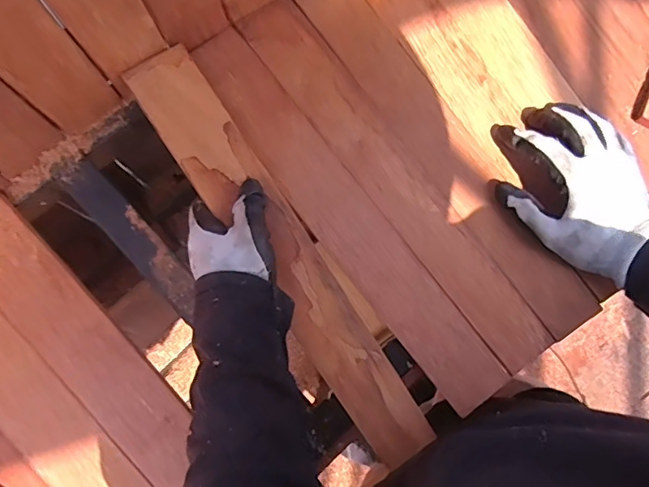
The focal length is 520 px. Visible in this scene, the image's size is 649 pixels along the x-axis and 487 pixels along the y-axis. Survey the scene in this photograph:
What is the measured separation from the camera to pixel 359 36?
515 millimetres

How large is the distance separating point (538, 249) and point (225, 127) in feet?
1.00

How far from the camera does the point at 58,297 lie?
1.538 ft

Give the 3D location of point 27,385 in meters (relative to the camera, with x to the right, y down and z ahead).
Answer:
(-0.253, 0.122, 0.456)

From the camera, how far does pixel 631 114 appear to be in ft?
1.58

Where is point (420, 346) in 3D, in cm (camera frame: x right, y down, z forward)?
(8.4, 8.9, 44.7)

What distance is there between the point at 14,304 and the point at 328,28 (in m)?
0.39

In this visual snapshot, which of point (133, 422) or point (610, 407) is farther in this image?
point (610, 407)

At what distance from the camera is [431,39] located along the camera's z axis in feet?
1.68

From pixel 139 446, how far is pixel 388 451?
207mm

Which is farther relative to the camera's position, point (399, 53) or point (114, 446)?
point (399, 53)

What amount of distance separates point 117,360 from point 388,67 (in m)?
0.37

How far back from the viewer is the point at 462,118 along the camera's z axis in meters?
0.49

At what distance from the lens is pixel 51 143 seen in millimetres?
497

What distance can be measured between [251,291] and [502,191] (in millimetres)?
243

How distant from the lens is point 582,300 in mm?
450

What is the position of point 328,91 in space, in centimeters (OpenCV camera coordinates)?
(0.4, -14.7, 50.3)

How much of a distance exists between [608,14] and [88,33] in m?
0.49

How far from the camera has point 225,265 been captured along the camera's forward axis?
1.342 feet

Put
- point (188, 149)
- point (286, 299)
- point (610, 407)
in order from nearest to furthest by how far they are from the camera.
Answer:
point (286, 299), point (188, 149), point (610, 407)

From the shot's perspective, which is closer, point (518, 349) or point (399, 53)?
point (518, 349)

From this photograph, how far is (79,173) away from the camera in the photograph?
0.51 metres

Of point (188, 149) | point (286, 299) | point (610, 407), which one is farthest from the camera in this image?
point (610, 407)
